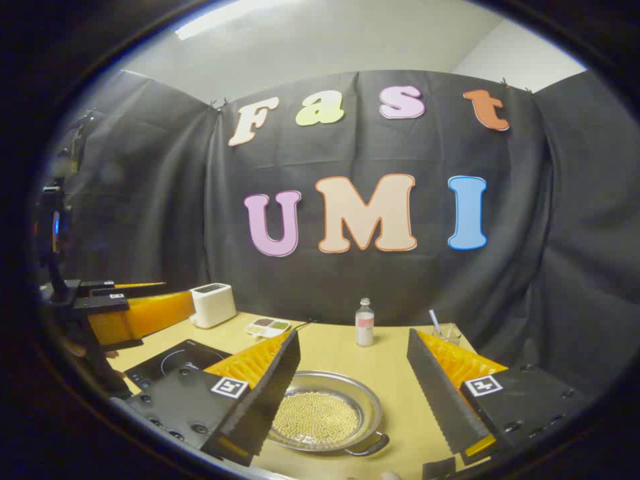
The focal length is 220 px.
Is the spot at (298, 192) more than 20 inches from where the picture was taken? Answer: yes
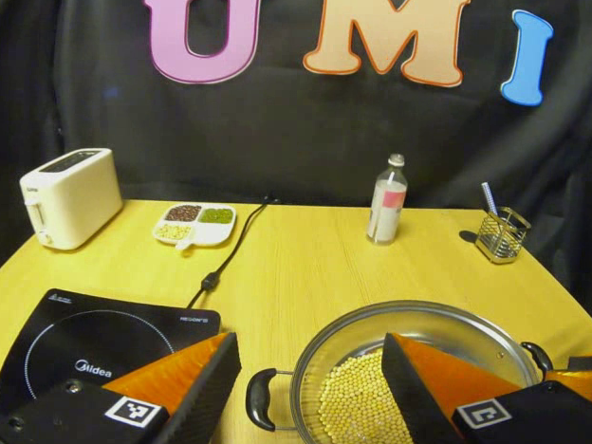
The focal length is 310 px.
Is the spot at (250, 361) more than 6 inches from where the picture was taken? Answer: yes
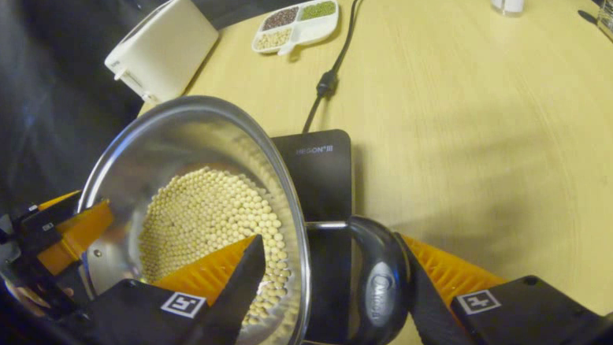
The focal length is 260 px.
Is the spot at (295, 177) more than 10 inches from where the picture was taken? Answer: no
